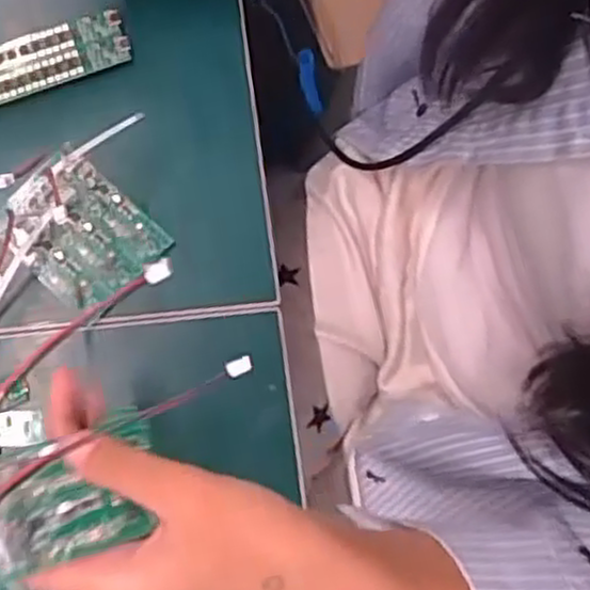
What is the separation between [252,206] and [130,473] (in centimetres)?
20.2

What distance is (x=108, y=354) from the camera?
41.4cm

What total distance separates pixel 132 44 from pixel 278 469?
0.249 meters

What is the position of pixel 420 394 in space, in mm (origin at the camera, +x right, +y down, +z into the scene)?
(80, 65, 550)

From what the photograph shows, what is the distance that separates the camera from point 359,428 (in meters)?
0.563

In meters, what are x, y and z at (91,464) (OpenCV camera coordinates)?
(-0.076, 0.062, 0.281)

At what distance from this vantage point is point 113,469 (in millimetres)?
281

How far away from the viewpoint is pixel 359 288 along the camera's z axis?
0.547 meters

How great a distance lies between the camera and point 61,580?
271mm

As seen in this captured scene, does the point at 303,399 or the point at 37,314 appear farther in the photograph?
the point at 303,399

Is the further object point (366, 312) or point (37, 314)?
point (366, 312)

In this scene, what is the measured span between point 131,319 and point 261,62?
46.2 centimetres

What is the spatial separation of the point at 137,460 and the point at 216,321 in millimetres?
149

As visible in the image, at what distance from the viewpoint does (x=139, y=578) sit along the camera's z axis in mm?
270

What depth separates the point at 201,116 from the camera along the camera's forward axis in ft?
1.445

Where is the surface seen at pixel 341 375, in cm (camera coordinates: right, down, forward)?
(2.8, 5.2, 53.8)

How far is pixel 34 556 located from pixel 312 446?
287 millimetres

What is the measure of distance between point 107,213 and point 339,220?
0.194 meters

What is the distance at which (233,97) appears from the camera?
0.443 meters

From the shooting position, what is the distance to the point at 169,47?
43.3 centimetres
